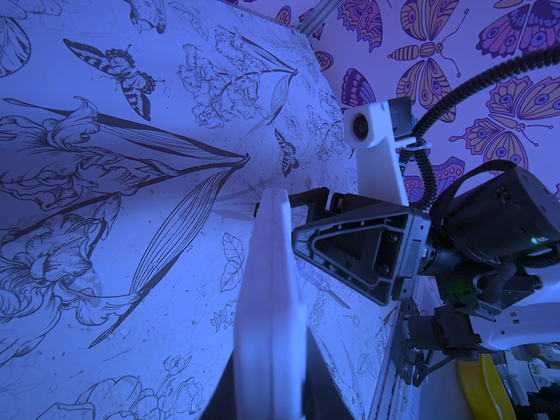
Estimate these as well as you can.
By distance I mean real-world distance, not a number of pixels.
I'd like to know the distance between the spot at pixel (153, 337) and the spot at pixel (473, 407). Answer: 87.4 cm
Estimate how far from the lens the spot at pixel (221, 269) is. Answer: 27.5 cm
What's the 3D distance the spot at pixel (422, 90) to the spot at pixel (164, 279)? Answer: 73.2 cm
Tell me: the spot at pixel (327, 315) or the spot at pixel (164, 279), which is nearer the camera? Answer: the spot at pixel (164, 279)
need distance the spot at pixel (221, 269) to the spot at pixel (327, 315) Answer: 20.4 cm
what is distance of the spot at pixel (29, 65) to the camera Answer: 20.1 cm
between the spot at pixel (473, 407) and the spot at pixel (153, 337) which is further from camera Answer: the spot at pixel (473, 407)
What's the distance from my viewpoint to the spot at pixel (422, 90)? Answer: 63.3 cm
